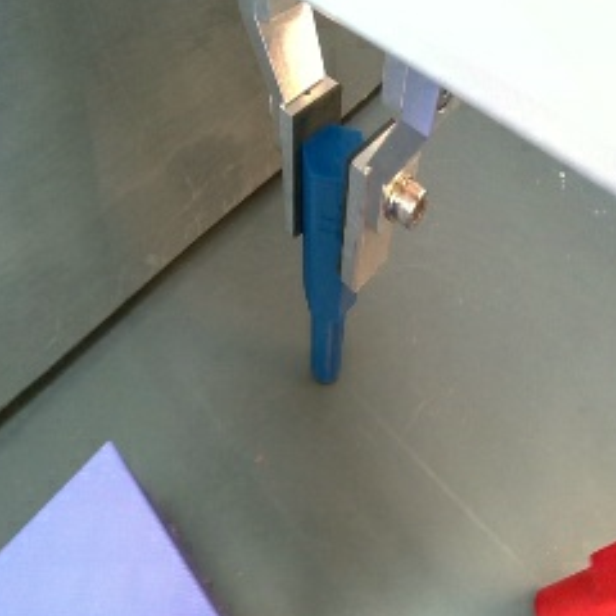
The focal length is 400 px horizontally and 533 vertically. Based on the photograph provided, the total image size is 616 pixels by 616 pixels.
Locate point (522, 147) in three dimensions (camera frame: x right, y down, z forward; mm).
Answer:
(157, -88, 295)

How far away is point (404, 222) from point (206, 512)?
12.5cm

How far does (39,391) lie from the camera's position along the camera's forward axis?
0.658 feet

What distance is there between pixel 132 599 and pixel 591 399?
21.5 cm

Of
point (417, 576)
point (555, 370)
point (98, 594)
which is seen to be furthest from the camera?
point (555, 370)

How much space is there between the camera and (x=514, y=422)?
0.20m

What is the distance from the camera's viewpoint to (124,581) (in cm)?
11.3

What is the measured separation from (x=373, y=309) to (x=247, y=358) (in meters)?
0.07

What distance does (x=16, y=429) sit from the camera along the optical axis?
191 millimetres

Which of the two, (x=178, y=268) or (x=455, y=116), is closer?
(x=178, y=268)

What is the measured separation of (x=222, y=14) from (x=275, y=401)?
0.18 metres

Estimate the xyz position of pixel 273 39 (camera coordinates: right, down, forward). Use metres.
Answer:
(-0.011, -0.065, 0.130)

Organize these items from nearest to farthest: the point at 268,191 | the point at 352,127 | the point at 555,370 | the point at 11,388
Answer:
the point at 11,388, the point at 555,370, the point at 268,191, the point at 352,127

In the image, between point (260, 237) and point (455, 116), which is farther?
point (455, 116)

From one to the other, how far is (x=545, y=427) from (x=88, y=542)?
0.646 feet

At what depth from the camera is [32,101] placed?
0.624ft

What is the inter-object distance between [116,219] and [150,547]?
0.14 meters

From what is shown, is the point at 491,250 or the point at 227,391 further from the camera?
the point at 491,250

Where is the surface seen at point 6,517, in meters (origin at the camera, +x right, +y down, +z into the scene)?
(-0.132, 0.069, 0.173)

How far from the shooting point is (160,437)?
0.19 m

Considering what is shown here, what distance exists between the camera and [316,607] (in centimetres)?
15.8

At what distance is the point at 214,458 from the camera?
0.19 metres

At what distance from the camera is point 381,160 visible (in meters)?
0.12
